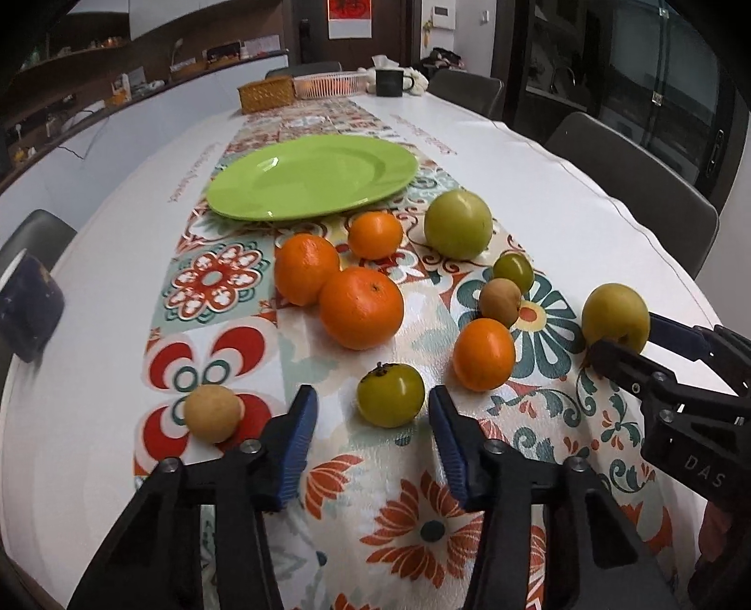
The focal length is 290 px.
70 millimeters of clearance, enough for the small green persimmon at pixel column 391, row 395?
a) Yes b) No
a)
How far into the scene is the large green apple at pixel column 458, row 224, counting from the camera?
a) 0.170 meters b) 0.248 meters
a)
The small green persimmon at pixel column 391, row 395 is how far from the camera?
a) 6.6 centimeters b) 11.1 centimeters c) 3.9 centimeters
b)
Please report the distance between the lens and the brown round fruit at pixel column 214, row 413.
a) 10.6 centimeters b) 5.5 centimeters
a)
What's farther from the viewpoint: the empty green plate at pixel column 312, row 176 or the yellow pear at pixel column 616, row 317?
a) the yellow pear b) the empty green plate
b)
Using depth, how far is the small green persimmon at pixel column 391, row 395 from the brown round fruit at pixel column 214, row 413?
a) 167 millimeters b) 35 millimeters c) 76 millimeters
c)
